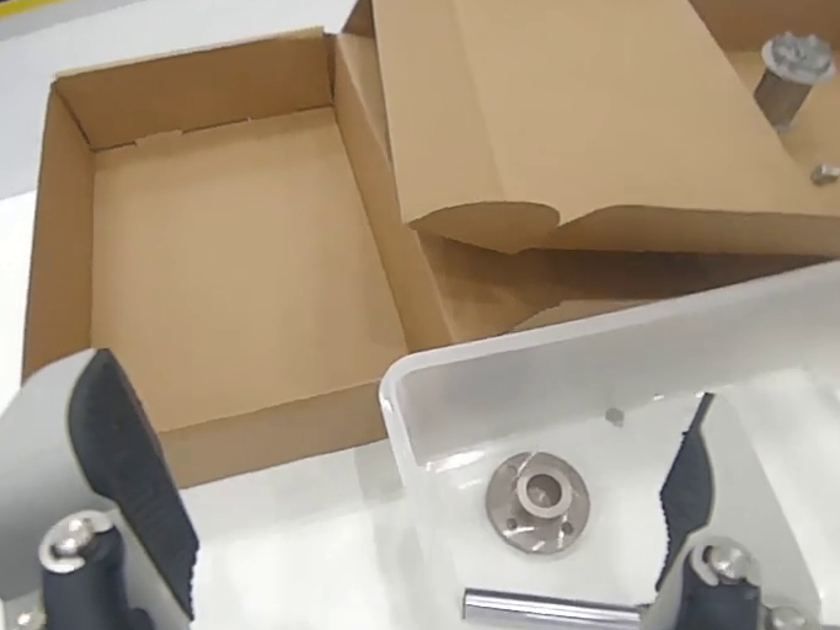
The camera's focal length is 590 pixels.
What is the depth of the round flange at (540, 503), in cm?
31.2
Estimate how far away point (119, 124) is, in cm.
46.4
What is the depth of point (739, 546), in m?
0.086
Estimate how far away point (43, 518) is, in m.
0.084
